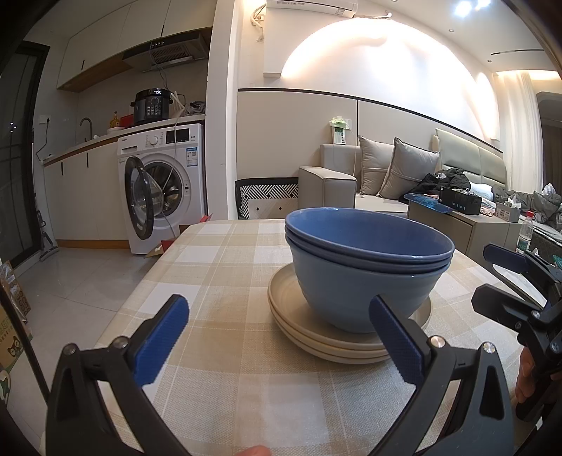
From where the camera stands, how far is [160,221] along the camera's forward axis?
1.227 metres

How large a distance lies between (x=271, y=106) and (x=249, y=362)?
5.911 ft

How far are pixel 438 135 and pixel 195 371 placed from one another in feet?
8.085

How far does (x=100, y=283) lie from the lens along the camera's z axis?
940 mm

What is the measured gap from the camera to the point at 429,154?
49.83 inches

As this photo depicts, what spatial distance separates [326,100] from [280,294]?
71.60 inches

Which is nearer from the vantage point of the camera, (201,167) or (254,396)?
(254,396)

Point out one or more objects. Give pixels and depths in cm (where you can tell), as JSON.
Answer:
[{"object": "water bottle", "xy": [525, 235]}, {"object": "low cabinet", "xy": [467, 225]}, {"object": "washing machine", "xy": [165, 186]}, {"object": "sofa", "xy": [351, 182], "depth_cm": 103.5}, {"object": "checked tablecloth", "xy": [218, 274], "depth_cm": 33.8}]

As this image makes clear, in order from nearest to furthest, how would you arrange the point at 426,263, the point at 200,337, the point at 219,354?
the point at 426,263 < the point at 219,354 < the point at 200,337

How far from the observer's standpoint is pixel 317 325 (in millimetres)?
208

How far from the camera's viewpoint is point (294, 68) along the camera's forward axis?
1.462 m

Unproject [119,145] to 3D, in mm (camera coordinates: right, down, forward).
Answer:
(-1031, -567, 1019)

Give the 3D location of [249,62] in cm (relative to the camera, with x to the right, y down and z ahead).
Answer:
(-26.1, -148.5, 142.0)

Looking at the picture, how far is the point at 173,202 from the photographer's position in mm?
1209

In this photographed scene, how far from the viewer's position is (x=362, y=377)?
6.23 inches

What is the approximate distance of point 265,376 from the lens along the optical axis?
0.546 feet

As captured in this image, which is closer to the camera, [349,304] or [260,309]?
[349,304]

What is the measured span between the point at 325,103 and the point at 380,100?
579 mm
